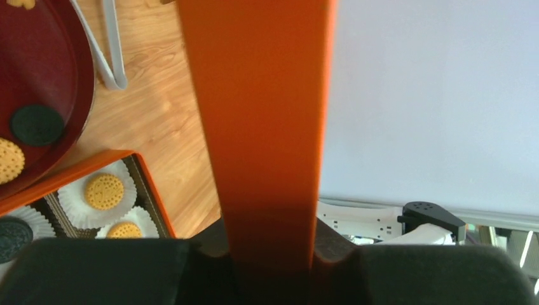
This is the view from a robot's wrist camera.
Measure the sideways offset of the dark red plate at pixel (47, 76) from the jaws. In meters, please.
left: 0.265
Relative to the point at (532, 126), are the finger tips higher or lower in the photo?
lower
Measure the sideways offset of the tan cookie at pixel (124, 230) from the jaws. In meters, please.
left: 0.043
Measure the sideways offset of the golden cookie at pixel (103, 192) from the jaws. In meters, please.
left: 0.229
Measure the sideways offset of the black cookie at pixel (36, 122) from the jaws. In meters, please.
left: 0.262
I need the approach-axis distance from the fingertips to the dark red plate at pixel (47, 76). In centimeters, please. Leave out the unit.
18.5
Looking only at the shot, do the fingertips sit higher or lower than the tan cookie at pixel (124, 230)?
higher
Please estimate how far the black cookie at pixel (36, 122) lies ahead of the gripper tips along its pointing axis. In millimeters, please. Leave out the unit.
131
